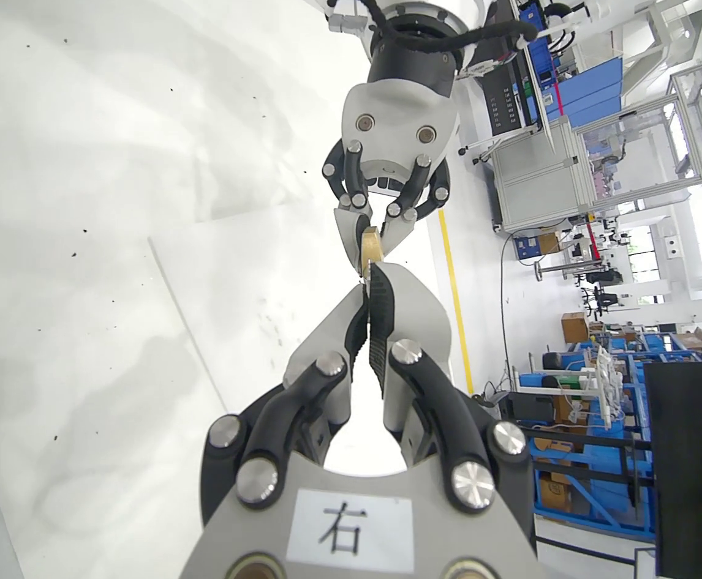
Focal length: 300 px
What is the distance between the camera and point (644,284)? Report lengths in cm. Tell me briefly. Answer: Along the camera's viewing axis, point (644,284) is 515.6 centimeters out.
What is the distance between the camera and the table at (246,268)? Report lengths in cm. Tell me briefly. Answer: Along the camera's viewing axis, the table at (246,268) is 30.9 centimeters out.
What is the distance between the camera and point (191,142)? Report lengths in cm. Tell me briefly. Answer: Along the camera's viewing axis, point (191,142) is 28.7 centimeters out.
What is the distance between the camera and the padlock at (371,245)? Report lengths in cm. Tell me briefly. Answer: Along the camera's viewing axis, the padlock at (371,245) is 16.8 centimeters out.
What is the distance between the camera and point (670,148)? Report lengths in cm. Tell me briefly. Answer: Along the camera's viewing axis, point (670,148) is 237.5 centimeters out.
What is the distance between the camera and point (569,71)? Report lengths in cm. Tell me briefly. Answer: Along the camera's viewing axis, point (569,71) is 516.9 centimeters out.
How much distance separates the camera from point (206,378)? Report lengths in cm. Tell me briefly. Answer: In camera coordinates, point (206,378) has a depth of 26.8 centimeters.
